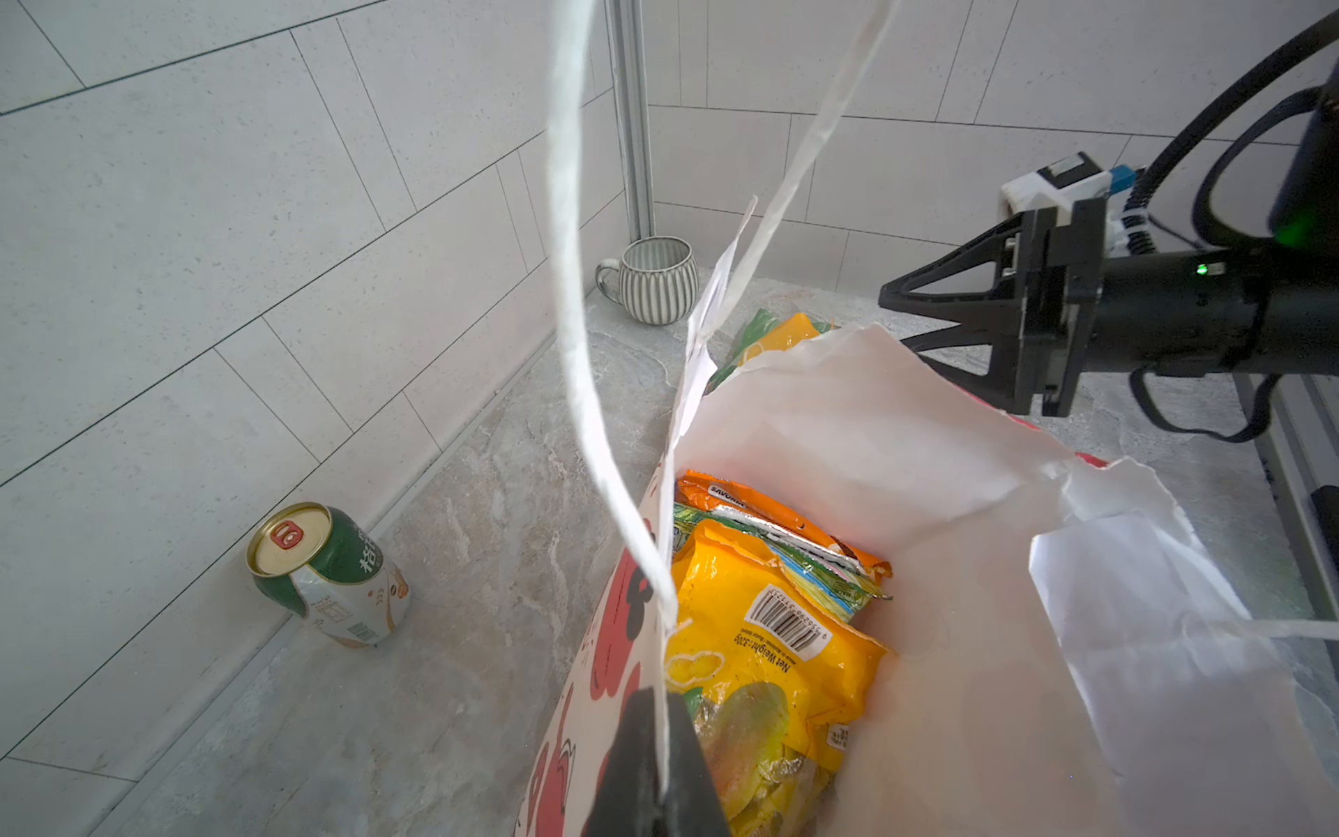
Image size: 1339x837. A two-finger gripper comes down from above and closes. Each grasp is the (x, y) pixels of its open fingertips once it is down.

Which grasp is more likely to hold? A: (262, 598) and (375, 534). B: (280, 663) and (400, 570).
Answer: A

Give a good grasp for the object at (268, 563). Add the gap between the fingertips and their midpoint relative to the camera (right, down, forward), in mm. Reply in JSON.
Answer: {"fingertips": [[264, 620], [370, 516]], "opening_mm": 87, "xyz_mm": [-235, 81, 335]}

